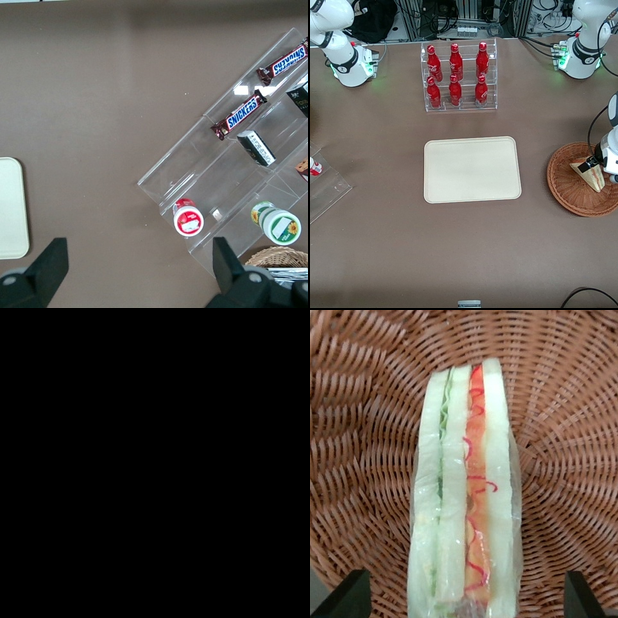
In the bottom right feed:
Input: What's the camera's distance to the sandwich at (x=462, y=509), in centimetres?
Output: 15.3 cm
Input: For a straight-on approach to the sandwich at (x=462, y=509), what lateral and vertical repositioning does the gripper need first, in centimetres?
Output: Left 0.3 cm, up 3.5 cm
